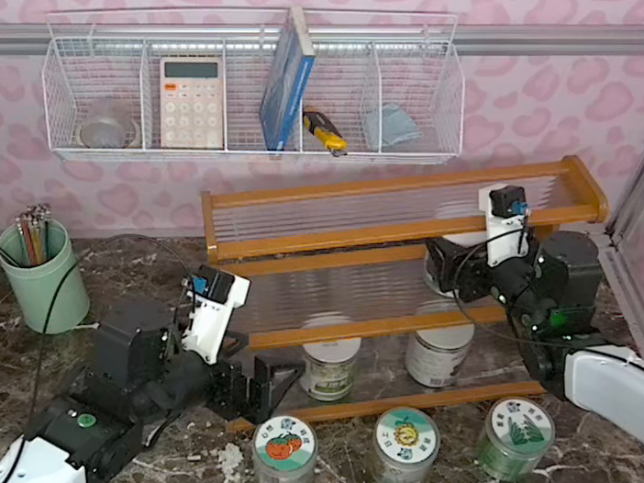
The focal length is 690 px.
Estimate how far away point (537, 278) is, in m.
0.740
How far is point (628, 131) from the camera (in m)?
1.122
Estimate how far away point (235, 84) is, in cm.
100.4
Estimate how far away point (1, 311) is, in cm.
113.3
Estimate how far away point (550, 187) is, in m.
0.940
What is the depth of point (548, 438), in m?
0.877
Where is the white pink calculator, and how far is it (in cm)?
(194, 113), 96.1 cm
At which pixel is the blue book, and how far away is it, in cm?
(292, 70), 87.3 cm
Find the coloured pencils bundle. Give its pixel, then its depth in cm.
(33, 220), 100.8 cm
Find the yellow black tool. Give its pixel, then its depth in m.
(326, 133), 0.947 m
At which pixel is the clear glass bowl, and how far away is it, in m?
(105, 131), 0.972 m
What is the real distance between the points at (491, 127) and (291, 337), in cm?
51.6
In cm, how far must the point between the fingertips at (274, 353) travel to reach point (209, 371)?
10.9
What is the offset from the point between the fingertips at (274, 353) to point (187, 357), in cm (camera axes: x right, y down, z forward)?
-8.9, -0.4, -8.2
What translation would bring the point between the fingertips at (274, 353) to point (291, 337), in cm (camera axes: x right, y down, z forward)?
2.4, -1.0, 11.8
